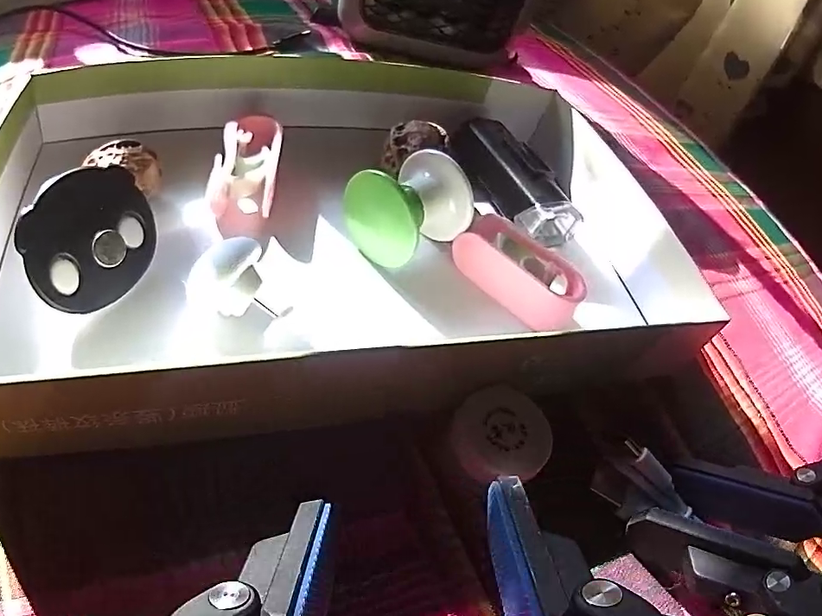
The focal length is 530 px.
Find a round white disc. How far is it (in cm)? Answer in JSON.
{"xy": [500, 432], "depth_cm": 13.5}
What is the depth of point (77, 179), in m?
0.123
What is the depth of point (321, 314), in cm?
16.0
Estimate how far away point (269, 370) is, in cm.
10.9
